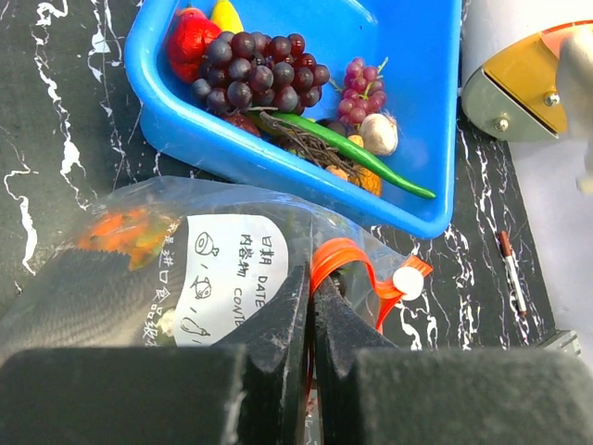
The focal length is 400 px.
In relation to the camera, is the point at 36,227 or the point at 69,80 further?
the point at 69,80

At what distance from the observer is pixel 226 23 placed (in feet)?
1.308

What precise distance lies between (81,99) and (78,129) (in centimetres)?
2.7

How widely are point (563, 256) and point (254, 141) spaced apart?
698mm

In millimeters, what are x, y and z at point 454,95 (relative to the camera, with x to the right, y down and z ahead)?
(173, -140, 430)

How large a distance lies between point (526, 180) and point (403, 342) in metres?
0.458

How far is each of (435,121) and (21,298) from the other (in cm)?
40.2

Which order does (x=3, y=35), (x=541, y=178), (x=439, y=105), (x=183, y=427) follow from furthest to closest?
(x=541, y=178) → (x=439, y=105) → (x=3, y=35) → (x=183, y=427)

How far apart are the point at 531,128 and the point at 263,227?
62.9 cm

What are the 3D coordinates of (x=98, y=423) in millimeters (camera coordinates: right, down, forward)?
(-15, 16, 31)

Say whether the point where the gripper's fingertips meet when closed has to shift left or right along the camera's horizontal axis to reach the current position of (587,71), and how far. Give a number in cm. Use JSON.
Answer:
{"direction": "right", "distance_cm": 12.6}

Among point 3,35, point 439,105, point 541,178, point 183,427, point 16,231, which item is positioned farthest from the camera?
point 541,178

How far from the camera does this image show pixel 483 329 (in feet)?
1.921

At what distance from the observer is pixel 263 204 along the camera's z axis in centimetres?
16.7

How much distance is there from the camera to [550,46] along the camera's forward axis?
0.482 metres

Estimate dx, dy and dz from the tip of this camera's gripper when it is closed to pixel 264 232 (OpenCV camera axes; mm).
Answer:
(-18, -16, 5)

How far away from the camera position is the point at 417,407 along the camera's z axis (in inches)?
1.20

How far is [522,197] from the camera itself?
729 millimetres

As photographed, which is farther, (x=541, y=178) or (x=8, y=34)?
(x=541, y=178)

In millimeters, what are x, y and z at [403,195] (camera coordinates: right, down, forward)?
(113, -29, 419)

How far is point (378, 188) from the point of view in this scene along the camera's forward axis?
43.9 centimetres

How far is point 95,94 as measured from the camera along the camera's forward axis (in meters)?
0.350

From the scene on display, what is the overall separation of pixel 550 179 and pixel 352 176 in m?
0.544

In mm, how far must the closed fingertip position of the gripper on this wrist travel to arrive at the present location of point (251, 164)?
192

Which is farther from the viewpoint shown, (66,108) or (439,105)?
(439,105)

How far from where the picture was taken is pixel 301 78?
36.9cm

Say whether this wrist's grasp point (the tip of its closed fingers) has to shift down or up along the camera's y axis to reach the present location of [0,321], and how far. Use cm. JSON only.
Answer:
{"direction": "down", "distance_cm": 4.8}
